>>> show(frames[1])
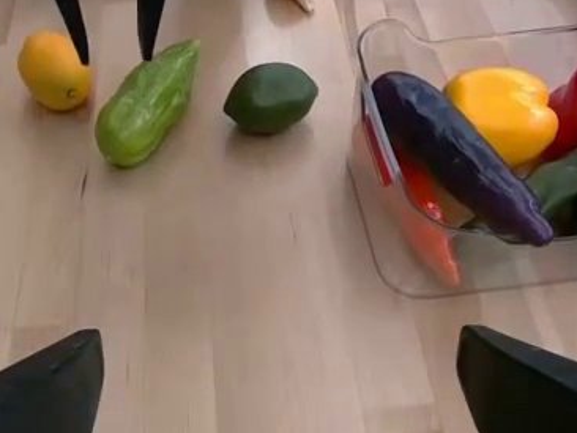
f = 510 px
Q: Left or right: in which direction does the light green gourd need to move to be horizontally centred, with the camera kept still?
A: right
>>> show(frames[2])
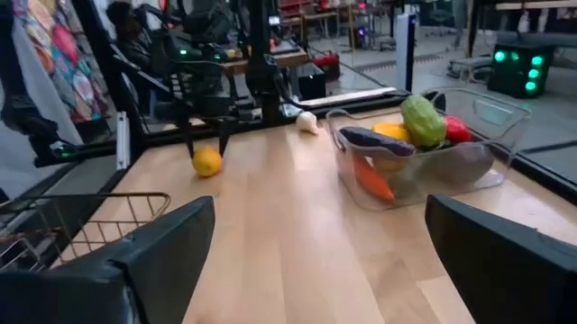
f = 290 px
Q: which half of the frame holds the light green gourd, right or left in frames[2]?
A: right
